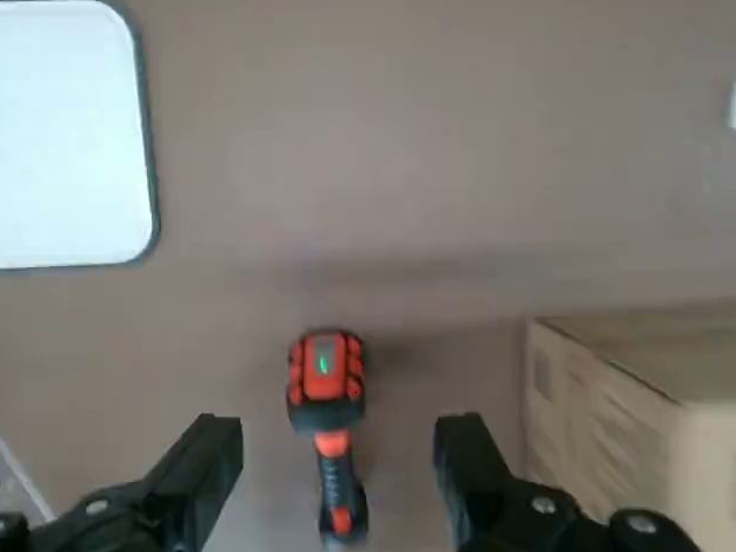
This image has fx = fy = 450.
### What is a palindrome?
It is a word or phrase that reads the same forwards and backwards.

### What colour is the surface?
Brownish beige.

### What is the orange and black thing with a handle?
It looks like a handheld scanner with a small lit screen.

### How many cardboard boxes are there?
One.

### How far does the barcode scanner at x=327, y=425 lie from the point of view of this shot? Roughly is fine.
15in

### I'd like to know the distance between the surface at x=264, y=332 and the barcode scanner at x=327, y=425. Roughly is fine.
5in

